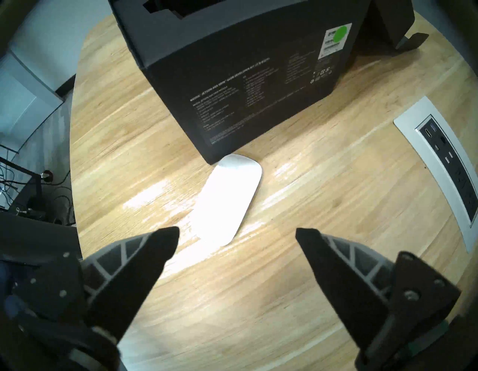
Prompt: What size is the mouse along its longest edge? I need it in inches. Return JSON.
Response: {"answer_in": 4.4}

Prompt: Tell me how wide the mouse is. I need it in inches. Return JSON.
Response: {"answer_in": 2.3}

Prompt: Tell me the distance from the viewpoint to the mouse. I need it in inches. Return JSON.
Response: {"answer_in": 8.2}

